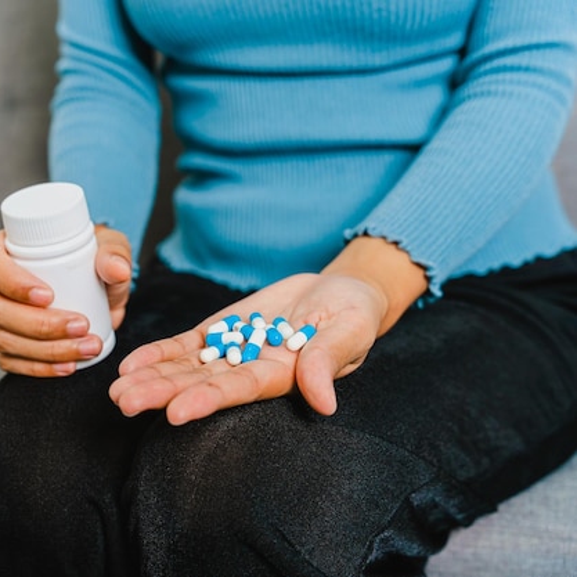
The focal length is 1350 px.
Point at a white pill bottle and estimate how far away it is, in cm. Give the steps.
Location: (60, 252)
Edge pixels: (28, 187), (110, 352)
Span in pixels = √((110 − 28)² + (352 − 187)²) = 184 px
True span ≈ 9.5 cm
Distance = focal length × true span ÷ span in pixels = 1350 × 9.5 ÷ 184 = 69.7 cm
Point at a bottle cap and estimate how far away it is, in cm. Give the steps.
Location: (44, 213)
Edge pixels: (3, 222), (86, 206)
Span in pixels = √((86 − 3)² + (222 − 206)²) = 85 px
True span ≈ 4.3 cm
Distance = focal length × true span ÷ span in pixels = 1350 × 4.3 ÷ 85 = 68.3 cm
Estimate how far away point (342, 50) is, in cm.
83.2
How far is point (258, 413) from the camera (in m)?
0.664
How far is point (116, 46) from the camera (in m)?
0.944
